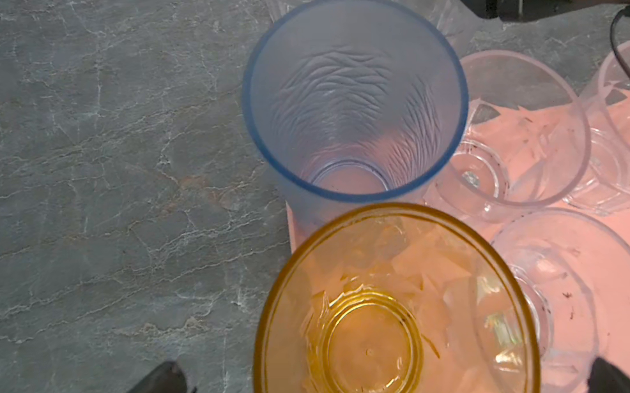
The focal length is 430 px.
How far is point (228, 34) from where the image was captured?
1.106 ft

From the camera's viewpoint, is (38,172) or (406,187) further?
(38,172)

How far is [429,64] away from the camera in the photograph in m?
0.167

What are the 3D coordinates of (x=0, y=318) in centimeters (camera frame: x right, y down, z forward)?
(-17.2, 6.1, 28.7)

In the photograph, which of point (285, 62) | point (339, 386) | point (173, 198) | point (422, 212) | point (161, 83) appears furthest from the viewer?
point (161, 83)

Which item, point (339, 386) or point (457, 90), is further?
point (339, 386)

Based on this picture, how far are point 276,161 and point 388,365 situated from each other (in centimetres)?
16.0

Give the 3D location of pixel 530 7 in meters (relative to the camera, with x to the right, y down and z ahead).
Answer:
(0.102, -0.083, 0.181)

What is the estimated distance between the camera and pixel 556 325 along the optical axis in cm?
24.7

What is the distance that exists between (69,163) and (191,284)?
0.375ft

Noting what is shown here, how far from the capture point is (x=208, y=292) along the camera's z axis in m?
0.282

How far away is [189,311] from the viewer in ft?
0.919

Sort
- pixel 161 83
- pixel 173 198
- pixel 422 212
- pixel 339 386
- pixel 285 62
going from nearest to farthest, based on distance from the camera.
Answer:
1. pixel 422 212
2. pixel 285 62
3. pixel 339 386
4. pixel 173 198
5. pixel 161 83

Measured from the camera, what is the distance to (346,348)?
261 mm

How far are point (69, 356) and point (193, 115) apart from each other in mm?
149

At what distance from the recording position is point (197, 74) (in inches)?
12.91

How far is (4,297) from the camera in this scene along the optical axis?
0.951ft

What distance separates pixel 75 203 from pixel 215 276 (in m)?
0.101

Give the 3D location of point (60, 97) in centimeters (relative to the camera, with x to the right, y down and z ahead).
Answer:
(-17.3, -6.7, 32.8)

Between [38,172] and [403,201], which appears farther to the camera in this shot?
[38,172]

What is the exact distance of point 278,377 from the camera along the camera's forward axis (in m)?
0.139

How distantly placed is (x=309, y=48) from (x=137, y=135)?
0.599ft

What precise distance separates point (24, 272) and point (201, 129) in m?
0.125
